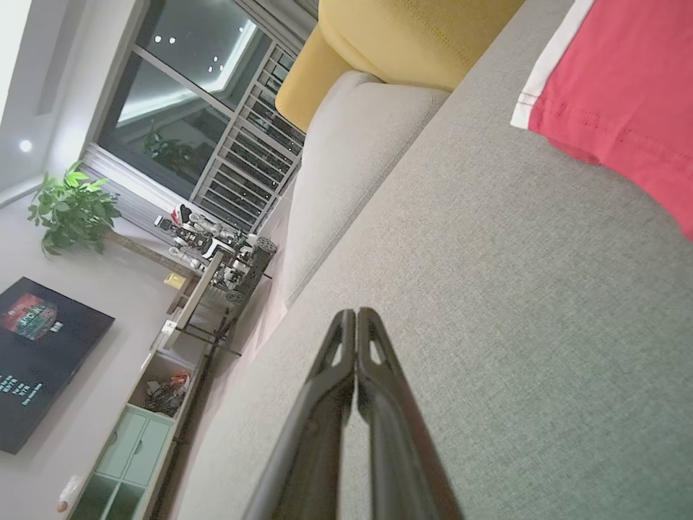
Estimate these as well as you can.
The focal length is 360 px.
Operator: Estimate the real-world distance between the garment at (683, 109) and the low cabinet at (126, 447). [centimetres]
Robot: About 265.9 centimetres.
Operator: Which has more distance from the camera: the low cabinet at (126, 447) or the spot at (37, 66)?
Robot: The spot at (37, 66).
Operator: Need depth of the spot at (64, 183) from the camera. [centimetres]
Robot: About 330.6 centimetres.
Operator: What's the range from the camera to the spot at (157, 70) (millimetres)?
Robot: About 3795 millimetres.
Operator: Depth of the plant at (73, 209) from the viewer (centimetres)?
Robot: About 319.1 centimetres.
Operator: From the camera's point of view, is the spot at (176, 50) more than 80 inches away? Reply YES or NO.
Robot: YES.
